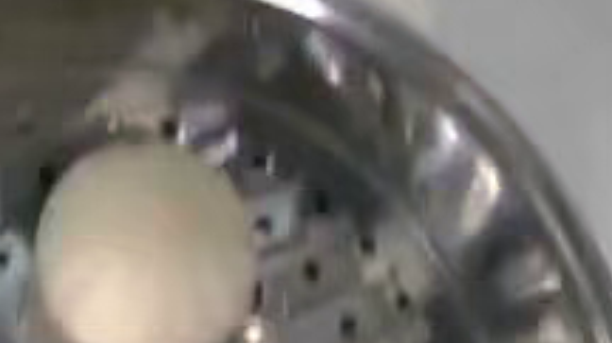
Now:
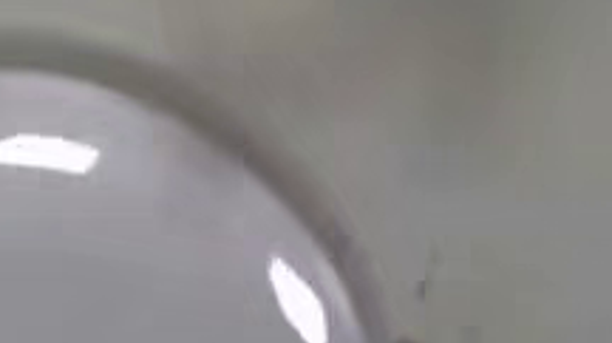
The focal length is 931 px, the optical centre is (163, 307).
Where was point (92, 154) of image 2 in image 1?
out of view
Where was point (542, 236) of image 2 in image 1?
out of view
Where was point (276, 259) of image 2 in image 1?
out of view
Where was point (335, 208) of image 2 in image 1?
out of view
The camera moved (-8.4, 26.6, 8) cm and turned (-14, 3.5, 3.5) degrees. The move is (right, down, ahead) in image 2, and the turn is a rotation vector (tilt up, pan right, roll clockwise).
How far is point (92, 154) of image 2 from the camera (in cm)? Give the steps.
Match in image 1: out of view, so can't triangulate
Depth ≈ 36.0 cm
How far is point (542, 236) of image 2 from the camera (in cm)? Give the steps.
Match in image 1: out of view, so can't triangulate
Depth ≈ 42.2 cm
